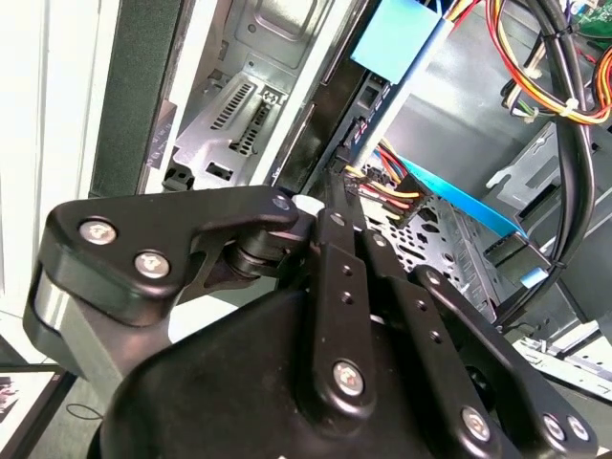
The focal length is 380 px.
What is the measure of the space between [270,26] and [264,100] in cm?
5.5

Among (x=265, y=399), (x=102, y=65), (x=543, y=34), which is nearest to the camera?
(x=265, y=399)

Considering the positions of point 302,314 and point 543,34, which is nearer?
point 302,314

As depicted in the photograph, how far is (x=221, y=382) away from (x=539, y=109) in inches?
11.16

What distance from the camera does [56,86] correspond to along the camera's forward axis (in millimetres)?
319

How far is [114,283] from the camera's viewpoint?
0.066 metres

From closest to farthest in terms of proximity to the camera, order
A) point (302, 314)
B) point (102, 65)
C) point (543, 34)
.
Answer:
point (302, 314)
point (102, 65)
point (543, 34)

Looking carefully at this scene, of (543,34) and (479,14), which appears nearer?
(543,34)

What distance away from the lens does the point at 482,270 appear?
269 millimetres

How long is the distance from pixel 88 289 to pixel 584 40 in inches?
12.40

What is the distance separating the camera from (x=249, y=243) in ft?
0.355

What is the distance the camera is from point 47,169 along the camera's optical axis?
36.8cm

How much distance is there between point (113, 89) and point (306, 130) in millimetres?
74

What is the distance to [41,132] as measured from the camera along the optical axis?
1.131 feet

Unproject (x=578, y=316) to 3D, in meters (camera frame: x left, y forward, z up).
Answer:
(-0.149, 0.204, -0.049)

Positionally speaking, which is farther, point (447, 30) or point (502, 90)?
point (502, 90)

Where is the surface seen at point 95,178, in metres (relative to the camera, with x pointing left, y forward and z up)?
(0.088, 0.157, 0.020)

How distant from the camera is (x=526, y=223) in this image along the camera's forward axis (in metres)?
0.326

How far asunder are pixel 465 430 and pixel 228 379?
0.041 metres

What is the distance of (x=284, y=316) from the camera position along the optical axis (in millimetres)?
80

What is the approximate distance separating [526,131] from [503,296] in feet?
0.472

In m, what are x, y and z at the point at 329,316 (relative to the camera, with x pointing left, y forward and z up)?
(-0.005, 0.076, -0.018)

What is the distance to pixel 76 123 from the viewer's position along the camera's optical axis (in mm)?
337
